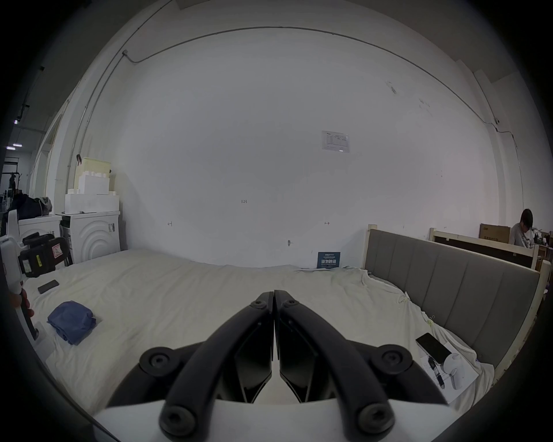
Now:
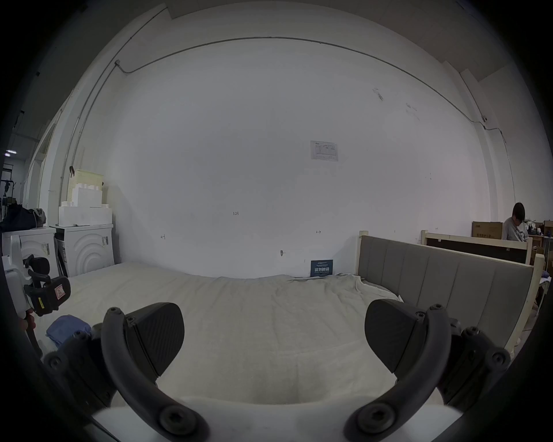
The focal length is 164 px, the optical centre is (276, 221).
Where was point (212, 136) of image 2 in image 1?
[222, 124]
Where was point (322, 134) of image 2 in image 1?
[334, 124]
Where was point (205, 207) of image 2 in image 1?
[213, 194]
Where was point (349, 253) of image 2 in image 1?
[357, 247]
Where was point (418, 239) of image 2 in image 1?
[426, 237]
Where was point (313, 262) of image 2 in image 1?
[320, 254]
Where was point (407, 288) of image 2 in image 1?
[414, 285]
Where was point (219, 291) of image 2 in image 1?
[225, 279]
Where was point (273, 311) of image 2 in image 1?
hidden
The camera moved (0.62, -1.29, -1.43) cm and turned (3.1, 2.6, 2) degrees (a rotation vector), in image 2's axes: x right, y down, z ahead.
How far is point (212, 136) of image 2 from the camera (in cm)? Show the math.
Same point in image 1: (222, 124)
Lens distortion: too large to triangulate
Depth by eye ≈ 115.6 cm
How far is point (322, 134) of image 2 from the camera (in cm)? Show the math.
Same point in image 1: (334, 124)
Lens distortion: too large to triangulate
Depth by eye ≈ 119.1 cm
